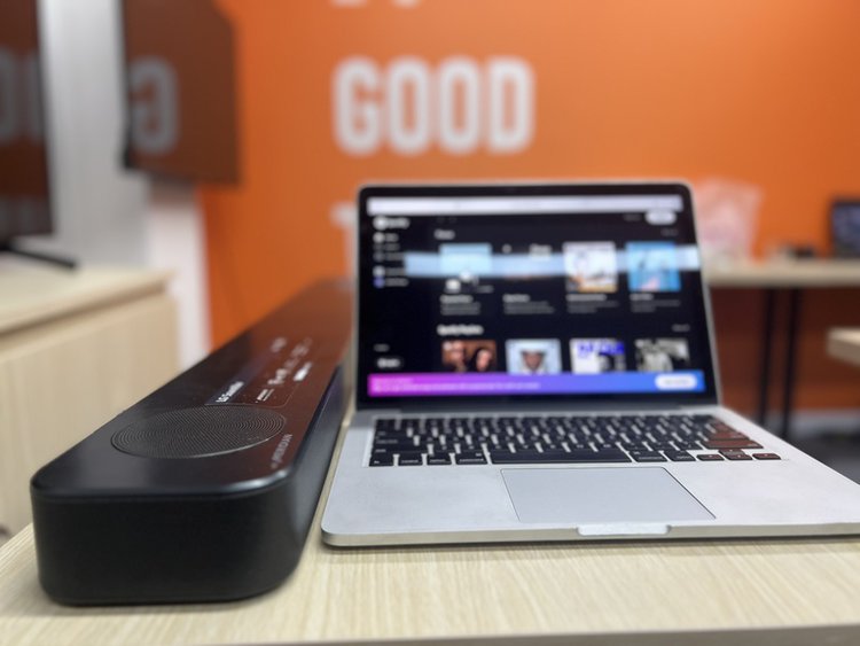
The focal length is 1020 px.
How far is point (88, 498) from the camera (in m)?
0.535
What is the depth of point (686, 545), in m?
0.595
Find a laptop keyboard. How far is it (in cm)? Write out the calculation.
Position in the image: (559, 440)
Edge pixels: (373, 443), (775, 453)
Size in the image = √((775 - 373)² + (453 - 443)²) = 402 px
Real size ≈ 28.1 cm
Distance = focal length × real size / size in the image = 1020 × 28.1 / 402 = 71.3 cm
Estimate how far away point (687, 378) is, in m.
0.801
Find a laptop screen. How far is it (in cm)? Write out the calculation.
Position in the image: (532, 294)
Edge pixels: (360, 287), (704, 301)
Size in the image = √((704 - 360)² + (301 - 287)²) = 344 px
Real size ≈ 27.9 cm
Distance = focal length × real size / size in the image = 1020 × 27.9 / 344 = 82.7 cm
